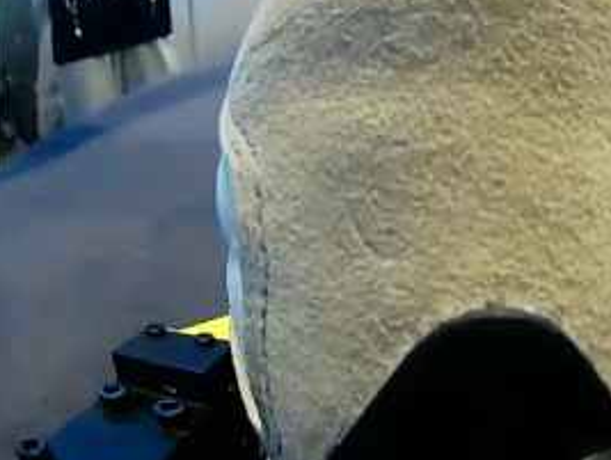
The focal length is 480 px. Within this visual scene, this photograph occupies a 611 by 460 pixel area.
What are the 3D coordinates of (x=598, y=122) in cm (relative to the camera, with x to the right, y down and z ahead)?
(3.7, -1.3, 5.3)

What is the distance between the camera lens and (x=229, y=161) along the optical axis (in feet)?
0.240

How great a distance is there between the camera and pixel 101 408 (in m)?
0.077

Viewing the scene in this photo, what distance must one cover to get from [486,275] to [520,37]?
0.031 m

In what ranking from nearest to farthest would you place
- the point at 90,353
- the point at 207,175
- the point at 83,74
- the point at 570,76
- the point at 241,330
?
1. the point at 570,76
2. the point at 241,330
3. the point at 90,353
4. the point at 207,175
5. the point at 83,74

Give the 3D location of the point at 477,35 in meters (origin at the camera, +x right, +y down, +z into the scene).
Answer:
(0.021, -0.025, 0.054)

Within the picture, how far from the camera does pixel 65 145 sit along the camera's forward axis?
38.5 cm

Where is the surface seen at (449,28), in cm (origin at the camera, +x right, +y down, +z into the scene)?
(1.8, -2.6, 5.5)

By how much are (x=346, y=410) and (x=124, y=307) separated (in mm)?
146

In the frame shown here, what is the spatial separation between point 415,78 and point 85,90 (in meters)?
1.293

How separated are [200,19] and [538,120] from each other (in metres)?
1.887

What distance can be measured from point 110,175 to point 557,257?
1.021ft

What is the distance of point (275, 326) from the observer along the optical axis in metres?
0.071

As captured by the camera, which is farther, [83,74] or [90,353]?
[83,74]

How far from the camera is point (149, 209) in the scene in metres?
0.265

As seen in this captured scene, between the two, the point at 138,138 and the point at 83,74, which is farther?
the point at 83,74

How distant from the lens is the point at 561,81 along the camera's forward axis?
0.173 ft

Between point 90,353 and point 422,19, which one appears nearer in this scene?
point 422,19

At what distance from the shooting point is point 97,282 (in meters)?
0.204

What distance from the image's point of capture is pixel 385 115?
0.059 metres

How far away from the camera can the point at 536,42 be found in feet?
0.172

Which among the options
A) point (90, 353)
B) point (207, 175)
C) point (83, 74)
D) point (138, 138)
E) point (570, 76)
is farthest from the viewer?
point (83, 74)

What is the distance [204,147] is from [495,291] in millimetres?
313
